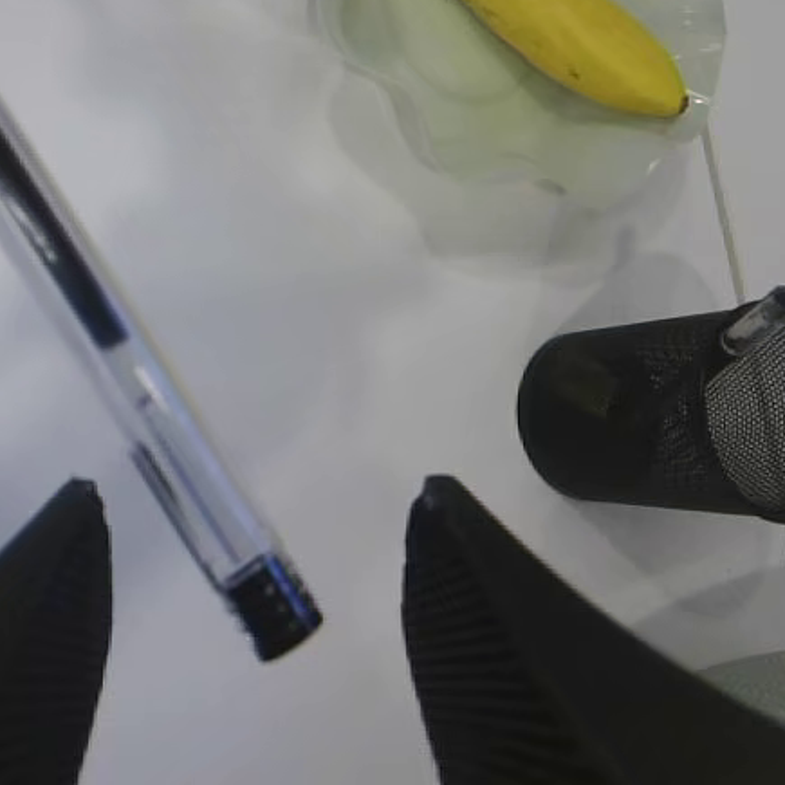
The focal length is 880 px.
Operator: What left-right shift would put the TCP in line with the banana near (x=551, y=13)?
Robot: 14 cm right
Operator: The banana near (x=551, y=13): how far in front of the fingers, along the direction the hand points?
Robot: 32 cm
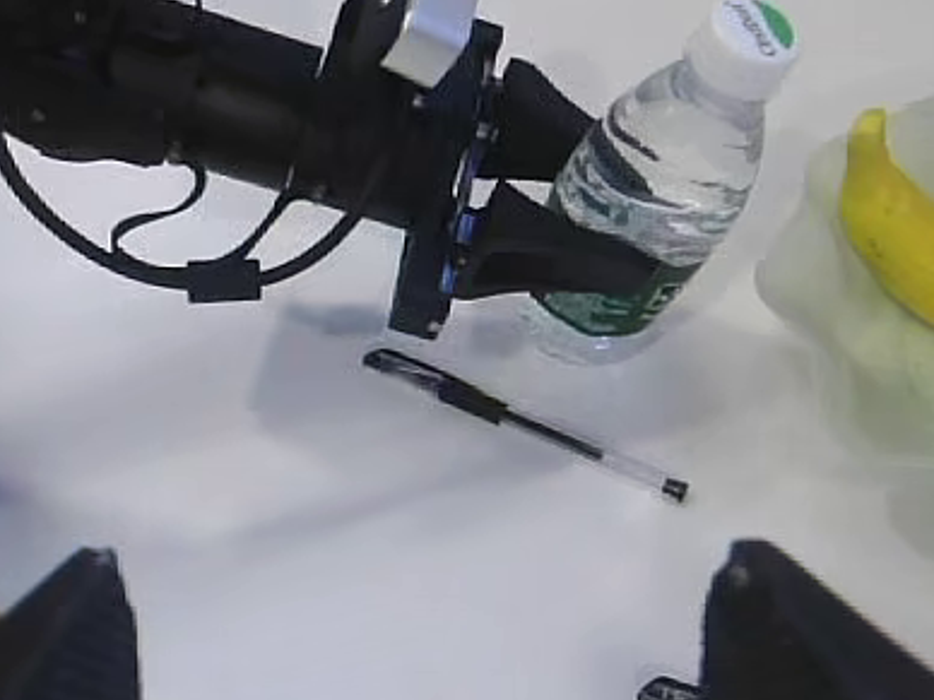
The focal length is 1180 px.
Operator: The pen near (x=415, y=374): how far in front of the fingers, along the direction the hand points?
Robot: 37 cm
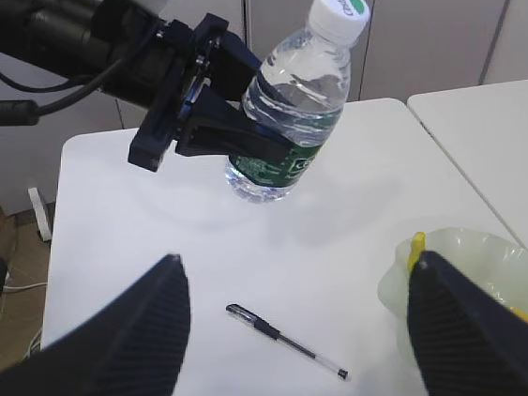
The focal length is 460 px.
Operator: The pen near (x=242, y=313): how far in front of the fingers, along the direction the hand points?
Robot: 32 cm
